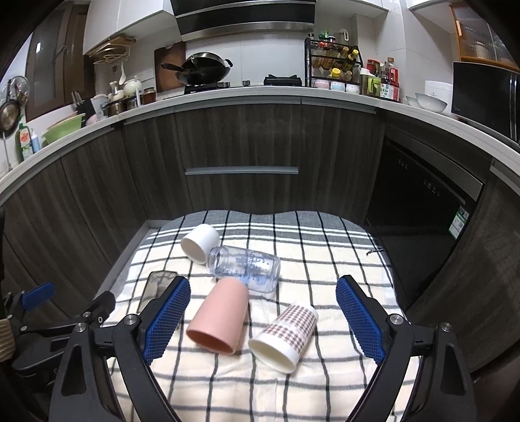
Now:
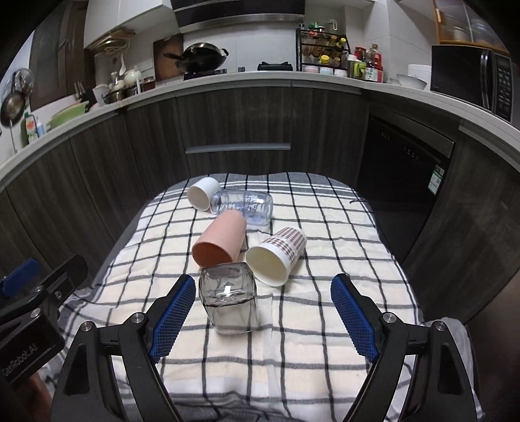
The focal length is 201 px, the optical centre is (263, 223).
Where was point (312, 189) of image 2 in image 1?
[324, 236]
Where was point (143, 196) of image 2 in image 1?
[142, 217]
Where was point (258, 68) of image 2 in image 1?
[265, 82]
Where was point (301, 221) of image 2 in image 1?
[311, 284]
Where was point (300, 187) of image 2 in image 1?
[311, 233]
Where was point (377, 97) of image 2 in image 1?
[394, 117]
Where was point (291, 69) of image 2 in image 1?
[300, 83]
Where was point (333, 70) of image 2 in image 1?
[345, 85]
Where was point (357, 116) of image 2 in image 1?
[370, 137]
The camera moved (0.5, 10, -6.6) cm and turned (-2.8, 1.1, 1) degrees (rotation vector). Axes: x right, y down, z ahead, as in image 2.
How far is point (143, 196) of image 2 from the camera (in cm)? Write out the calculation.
Same point in image 1: (142, 217)
Lens distortion: too large to triangulate
Depth ≈ 123.1 cm
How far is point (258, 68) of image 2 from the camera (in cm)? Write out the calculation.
Same point in image 1: (265, 82)
Lens distortion: too large to triangulate
Depth ≈ 91.5 cm
